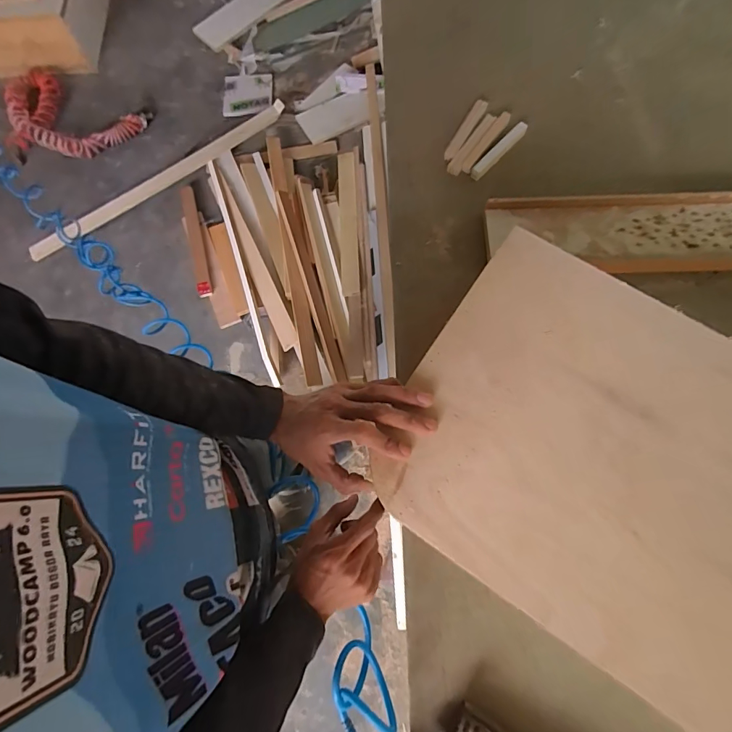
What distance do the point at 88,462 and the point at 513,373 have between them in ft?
1.195

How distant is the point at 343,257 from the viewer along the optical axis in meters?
1.402

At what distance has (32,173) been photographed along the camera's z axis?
1684 mm

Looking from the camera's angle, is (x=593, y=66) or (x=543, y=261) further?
(x=593, y=66)

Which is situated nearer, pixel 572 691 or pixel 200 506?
pixel 200 506

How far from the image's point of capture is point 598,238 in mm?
610

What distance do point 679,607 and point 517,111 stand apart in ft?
2.286

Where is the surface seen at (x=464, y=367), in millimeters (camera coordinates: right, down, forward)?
(98, 2, 430)

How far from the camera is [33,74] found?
5.638ft

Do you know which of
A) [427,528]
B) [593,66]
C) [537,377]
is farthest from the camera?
[593,66]

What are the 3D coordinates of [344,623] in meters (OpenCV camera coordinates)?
(-0.058, 0.702, 1.168)

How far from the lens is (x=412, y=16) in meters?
0.761

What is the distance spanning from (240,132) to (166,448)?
160.8cm

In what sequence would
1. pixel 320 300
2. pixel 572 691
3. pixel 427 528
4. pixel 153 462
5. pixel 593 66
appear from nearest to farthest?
pixel 153 462
pixel 427 528
pixel 572 691
pixel 593 66
pixel 320 300

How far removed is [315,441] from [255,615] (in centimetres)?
19.7

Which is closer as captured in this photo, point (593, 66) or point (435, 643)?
point (435, 643)

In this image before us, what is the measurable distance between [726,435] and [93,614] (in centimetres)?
51.7

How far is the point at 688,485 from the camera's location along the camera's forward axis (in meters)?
0.381

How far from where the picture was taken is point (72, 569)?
0.834ft

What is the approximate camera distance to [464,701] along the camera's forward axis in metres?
0.463

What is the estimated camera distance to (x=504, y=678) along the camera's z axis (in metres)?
0.475

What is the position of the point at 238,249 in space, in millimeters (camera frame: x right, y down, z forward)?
(-453, -415, 1528)

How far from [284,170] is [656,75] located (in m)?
1.203
